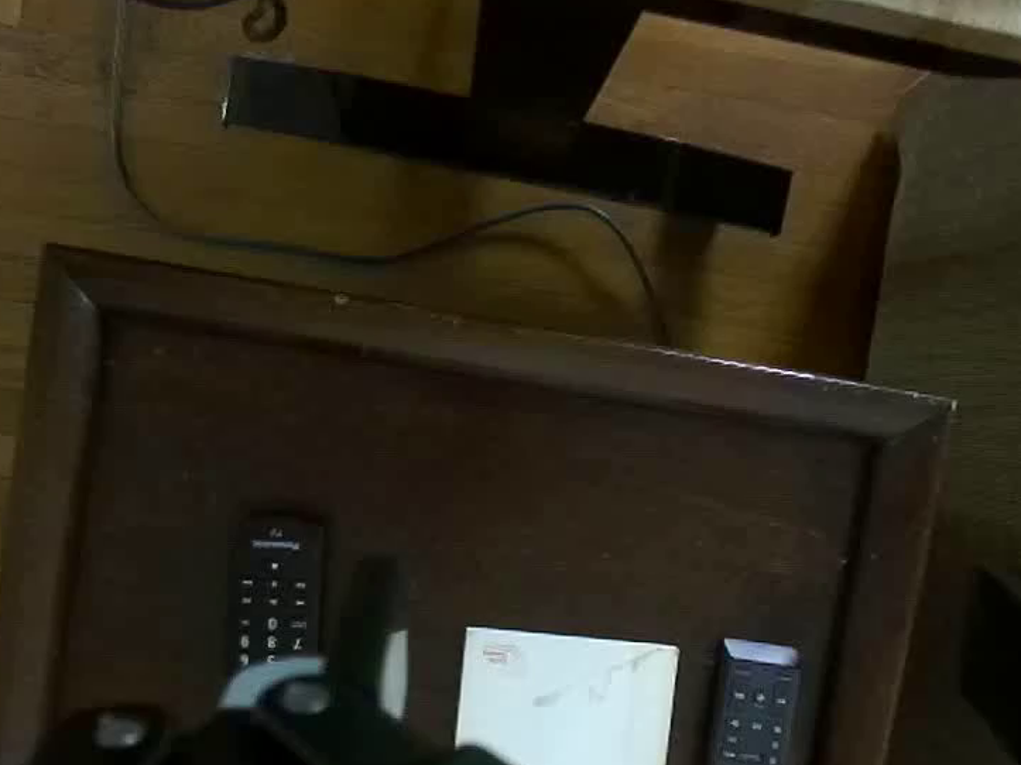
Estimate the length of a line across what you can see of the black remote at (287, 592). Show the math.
Actual size ≈ 5.0 cm
Edge pixels: (229, 591), (320, 594)
Size in pixels = √((320 - 229)² + (594 - 591)²) = 91 px
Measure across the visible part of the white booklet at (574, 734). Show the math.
Actual size ≈ 12.3 cm
Edge pixels: (458, 723), (667, 744)
Size in pixels = √((667 - 458)² + (744 - 723)²) = 210 px
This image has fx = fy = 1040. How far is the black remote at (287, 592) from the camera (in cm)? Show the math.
Depth = focal length · actual size / size in pixels = 1040 · 5.0 / 91 = 57.1 cm
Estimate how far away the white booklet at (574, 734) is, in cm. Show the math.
Depth = focal length · actual size / size in pixels = 1040 · 12.3 / 210 = 60.9 cm
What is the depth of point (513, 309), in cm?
124.1
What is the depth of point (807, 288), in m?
1.247
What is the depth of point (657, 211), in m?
1.233
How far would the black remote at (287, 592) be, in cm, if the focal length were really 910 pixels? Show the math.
Depth = focal length · actual size / size in pixels = 910 · 5.0 / 91 = 50.0 cm
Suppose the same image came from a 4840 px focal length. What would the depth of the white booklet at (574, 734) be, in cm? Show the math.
Depth = focal length · actual size / size in pixels = 4840 · 12.3 / 210 = 283.5 cm
